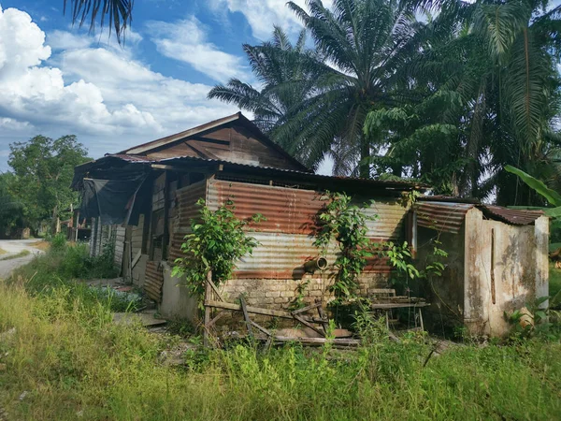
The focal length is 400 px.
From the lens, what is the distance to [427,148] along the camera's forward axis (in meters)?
13.8

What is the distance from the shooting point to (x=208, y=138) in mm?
12461

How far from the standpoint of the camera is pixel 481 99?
14234mm

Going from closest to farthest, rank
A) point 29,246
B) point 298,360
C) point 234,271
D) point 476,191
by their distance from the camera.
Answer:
point 298,360, point 234,271, point 476,191, point 29,246

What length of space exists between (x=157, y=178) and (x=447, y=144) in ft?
31.7

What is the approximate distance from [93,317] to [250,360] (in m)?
3.24

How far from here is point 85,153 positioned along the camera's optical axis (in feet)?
135

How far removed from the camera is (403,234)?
302 inches

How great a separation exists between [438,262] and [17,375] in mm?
6400

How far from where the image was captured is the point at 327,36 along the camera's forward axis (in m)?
15.8

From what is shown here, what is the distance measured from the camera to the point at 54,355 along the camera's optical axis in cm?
469

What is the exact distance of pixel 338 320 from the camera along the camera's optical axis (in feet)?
22.6

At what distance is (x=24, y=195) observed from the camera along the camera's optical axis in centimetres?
3944

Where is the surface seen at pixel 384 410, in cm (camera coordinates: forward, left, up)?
(323, -85, -163)

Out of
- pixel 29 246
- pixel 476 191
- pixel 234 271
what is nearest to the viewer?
pixel 234 271

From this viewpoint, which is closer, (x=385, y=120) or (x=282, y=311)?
(x=282, y=311)

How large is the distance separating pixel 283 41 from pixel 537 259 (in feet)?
67.3

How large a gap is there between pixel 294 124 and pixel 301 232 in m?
11.1

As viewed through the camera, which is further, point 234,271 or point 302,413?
point 234,271

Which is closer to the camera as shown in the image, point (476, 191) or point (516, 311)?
point (516, 311)

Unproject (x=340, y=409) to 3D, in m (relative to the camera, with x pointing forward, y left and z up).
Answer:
(3.34, -0.51, -1.68)

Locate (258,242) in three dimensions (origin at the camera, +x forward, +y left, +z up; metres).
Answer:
(6.38, 0.35, -0.52)

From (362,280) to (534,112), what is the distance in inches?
329
